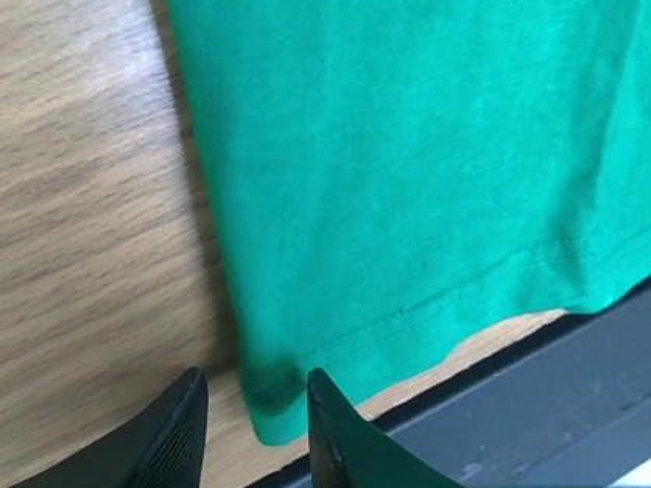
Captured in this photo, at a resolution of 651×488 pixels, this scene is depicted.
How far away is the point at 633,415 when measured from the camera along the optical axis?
0.911 feet

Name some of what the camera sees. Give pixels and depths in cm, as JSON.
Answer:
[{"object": "shirt", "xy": [446, 125], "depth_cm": 14.6}]

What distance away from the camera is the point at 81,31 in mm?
102

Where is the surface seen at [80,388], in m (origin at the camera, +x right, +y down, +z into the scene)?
(-0.055, 0.032, 0.131)

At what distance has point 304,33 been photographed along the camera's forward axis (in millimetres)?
119

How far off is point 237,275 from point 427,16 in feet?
0.220

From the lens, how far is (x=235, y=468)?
0.168 meters

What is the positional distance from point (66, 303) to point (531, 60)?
0.390 ft

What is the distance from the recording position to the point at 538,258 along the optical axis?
0.599ft

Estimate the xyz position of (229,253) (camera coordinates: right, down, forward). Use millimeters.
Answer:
(-21, 2, 131)

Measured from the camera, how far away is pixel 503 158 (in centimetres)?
15.9

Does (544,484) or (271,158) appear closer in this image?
(271,158)

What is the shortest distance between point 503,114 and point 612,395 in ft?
0.528

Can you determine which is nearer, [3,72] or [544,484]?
[3,72]

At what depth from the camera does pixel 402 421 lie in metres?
0.197

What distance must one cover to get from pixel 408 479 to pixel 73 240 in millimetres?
78

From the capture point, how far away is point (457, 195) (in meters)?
0.156

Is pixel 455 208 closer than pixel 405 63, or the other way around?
pixel 405 63
